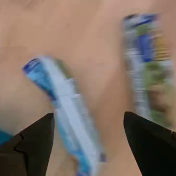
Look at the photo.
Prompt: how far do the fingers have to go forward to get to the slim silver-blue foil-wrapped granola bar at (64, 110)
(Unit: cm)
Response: approximately 4.1 cm

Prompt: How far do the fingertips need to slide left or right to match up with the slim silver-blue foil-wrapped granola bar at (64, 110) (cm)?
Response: left: 1.9 cm

